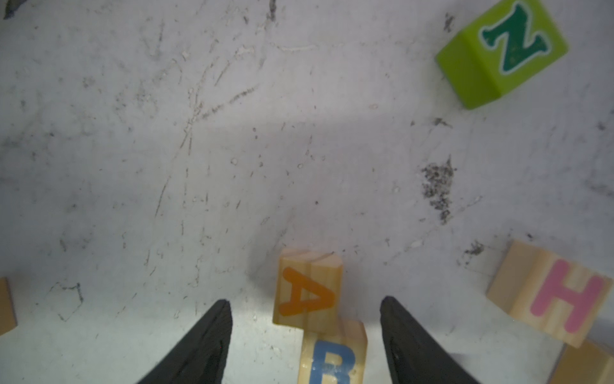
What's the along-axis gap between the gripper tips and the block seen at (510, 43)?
33 mm in the pointing direction.
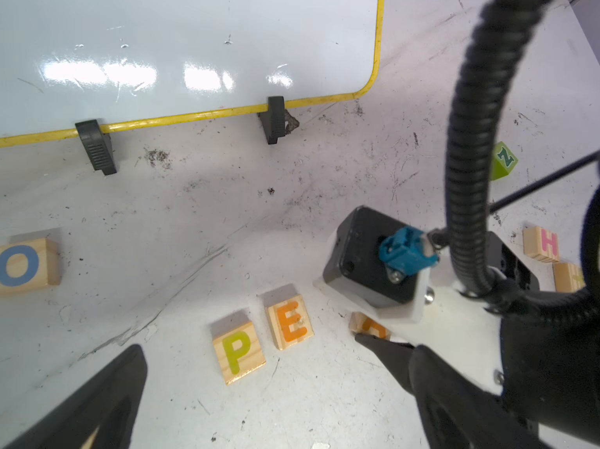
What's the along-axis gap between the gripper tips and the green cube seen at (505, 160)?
229 mm in the pointing direction.
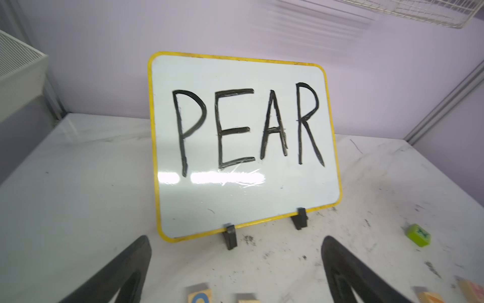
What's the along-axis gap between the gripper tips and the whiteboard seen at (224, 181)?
168 mm in the pointing direction.
